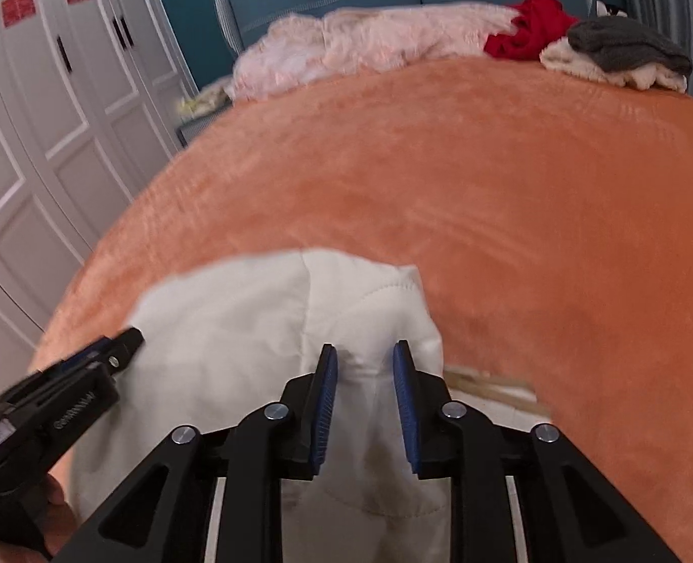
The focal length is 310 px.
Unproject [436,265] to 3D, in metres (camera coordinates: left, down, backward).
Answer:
(-0.071, -0.013, -0.241)

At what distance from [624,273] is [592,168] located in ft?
0.564

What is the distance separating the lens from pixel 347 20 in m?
0.884

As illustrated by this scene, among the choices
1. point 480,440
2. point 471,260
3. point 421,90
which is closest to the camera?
point 480,440

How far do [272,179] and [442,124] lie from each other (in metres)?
0.271

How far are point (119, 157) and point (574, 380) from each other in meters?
1.646

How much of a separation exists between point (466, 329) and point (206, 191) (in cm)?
47.6

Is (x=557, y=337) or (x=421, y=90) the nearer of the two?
(x=557, y=337)

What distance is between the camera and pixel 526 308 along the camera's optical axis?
0.190m

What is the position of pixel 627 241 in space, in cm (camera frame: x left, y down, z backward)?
(-24.7, -3.4, -19.0)

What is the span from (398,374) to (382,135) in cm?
43.0

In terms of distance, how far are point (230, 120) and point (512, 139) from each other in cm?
87.6

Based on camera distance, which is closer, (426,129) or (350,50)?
(426,129)

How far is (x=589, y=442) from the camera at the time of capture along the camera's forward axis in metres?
0.118

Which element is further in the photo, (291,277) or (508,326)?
(508,326)

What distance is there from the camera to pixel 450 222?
0.269m

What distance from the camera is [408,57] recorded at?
31.90 inches

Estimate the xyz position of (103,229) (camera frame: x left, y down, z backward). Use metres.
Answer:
(1.040, -0.207, -1.022)

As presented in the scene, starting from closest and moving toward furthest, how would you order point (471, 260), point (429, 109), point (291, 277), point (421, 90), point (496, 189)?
point (291, 277) < point (471, 260) < point (496, 189) < point (429, 109) < point (421, 90)

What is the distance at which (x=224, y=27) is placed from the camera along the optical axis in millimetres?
1104

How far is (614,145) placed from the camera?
28.5 cm

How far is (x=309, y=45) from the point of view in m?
0.903

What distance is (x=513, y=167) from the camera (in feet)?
0.990
